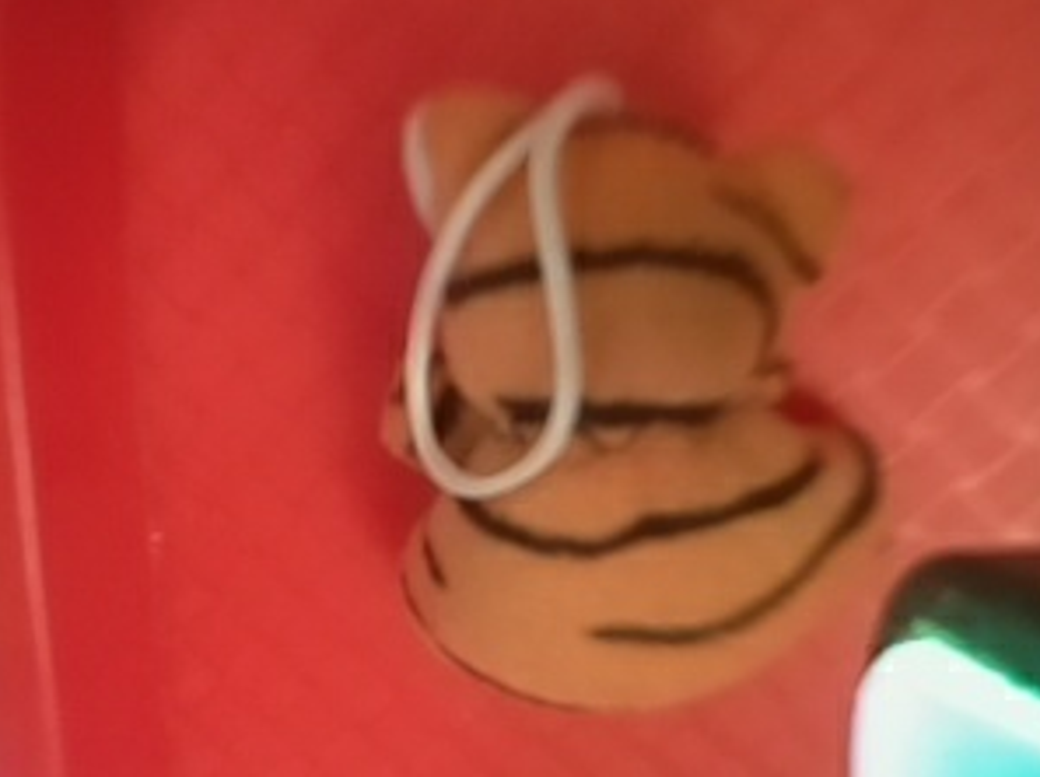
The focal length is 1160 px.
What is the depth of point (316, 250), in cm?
12.9
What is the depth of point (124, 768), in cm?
14.0
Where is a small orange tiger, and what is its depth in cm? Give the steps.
Pixel: (618, 439)
Endpoints: (601, 83), (653, 708)
Apparent size = sqrt((653 - 601)^2 + (708 - 83)^2) = 627 px
Physical size ≈ 5.2 cm
Distance from the camera = focal length * physical size / apparent size = 1160 * 5.2 / 627 = 9.6 cm
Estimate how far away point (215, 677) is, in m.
0.141
